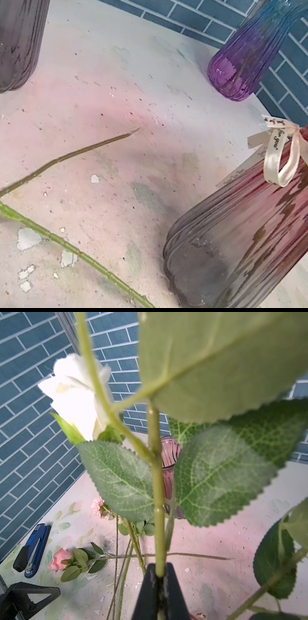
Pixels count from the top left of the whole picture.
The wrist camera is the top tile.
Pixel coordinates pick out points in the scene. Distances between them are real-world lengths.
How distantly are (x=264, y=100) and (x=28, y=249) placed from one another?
0.771m

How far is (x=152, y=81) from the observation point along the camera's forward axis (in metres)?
0.586

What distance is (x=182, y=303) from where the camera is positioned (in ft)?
1.068

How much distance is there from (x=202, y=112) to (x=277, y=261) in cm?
36.8

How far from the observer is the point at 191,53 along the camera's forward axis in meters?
0.780

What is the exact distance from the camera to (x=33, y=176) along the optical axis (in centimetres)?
32.4

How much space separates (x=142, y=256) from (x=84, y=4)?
0.460 m

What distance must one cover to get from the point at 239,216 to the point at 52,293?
154mm

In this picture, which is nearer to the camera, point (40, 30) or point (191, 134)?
point (40, 30)

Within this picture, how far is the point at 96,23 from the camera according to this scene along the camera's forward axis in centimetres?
61.0

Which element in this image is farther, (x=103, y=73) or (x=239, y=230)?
(x=103, y=73)

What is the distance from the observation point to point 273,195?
26.6 cm

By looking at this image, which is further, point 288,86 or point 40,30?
point 288,86

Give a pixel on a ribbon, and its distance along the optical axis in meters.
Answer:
(286, 162), 0.242 meters

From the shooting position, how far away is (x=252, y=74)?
0.700m

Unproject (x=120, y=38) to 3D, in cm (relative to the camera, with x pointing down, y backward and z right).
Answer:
(-18.5, -62.3, -5.8)

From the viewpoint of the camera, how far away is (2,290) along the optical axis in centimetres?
25.0

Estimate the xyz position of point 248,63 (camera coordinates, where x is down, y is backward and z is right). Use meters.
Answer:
(-0.163, -0.696, 0.185)
